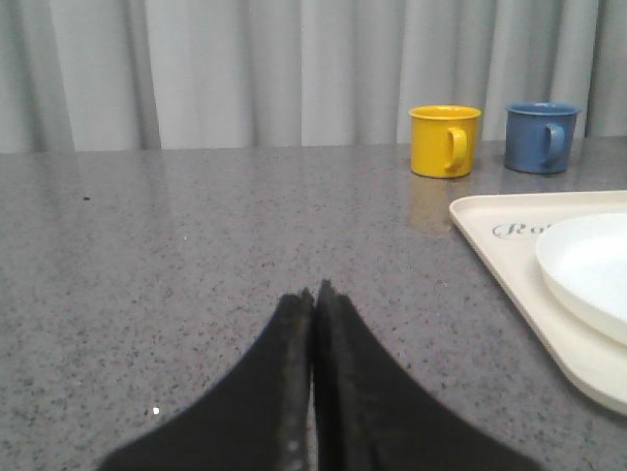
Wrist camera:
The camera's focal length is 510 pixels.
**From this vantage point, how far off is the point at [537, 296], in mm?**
approx. 308 millimetres

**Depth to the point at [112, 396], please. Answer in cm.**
approx. 24.2 centimetres

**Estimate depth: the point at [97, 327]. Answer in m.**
approx. 0.296 metres

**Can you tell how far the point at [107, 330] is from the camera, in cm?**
approx. 29.4 centimetres

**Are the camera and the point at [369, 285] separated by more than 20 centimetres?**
yes

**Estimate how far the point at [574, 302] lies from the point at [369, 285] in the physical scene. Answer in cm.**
approx. 11.8 centimetres

